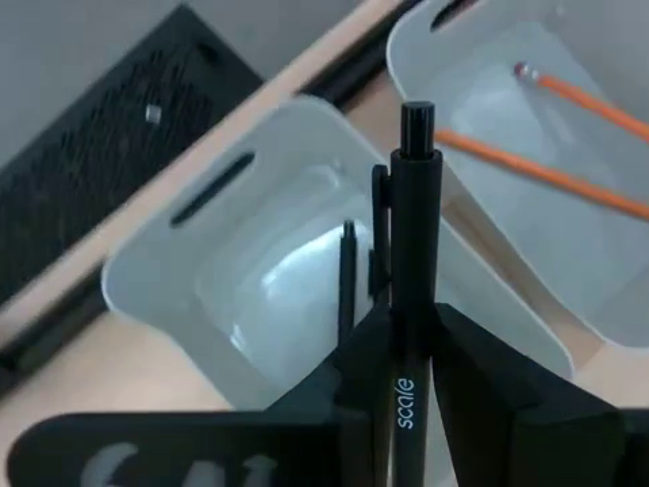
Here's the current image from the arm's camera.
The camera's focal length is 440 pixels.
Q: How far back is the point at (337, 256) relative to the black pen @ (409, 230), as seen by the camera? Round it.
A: approx. 19 cm
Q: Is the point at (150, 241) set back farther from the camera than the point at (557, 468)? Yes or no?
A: yes
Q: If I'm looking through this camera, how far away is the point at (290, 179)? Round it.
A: approx. 28 cm
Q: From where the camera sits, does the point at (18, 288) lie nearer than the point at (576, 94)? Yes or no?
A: no
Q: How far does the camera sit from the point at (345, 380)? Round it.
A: approx. 7 cm
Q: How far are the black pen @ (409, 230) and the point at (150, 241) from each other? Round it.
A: approx. 17 cm
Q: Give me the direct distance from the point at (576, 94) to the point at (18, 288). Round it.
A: approx. 66 cm
